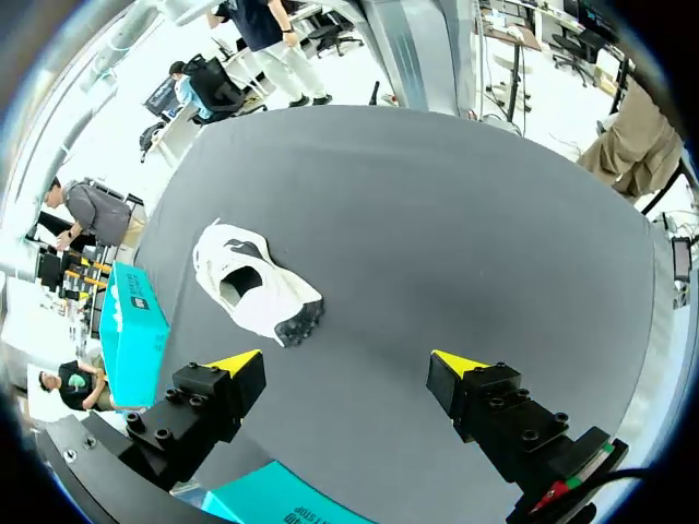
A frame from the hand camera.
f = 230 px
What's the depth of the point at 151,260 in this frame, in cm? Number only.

57.8

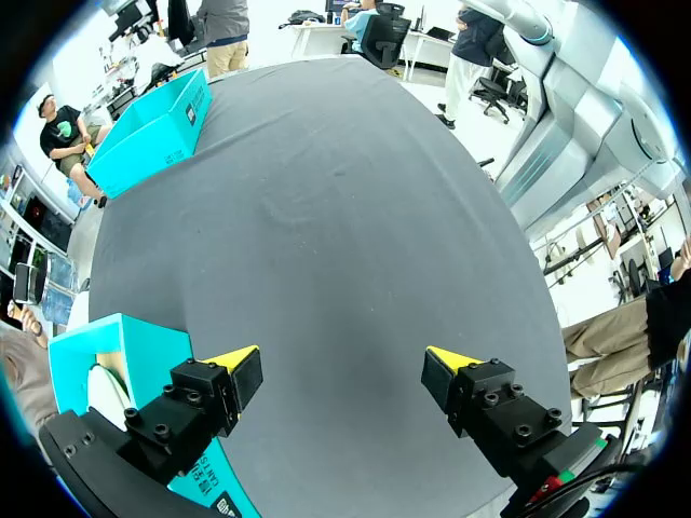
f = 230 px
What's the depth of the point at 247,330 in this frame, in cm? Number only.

28.2

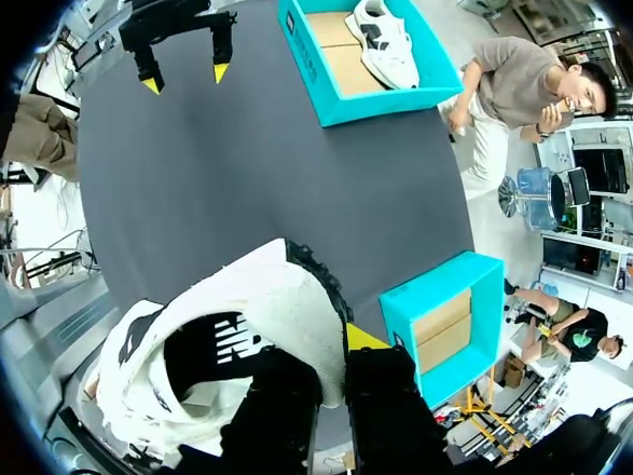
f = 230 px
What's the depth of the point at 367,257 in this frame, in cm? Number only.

49.1

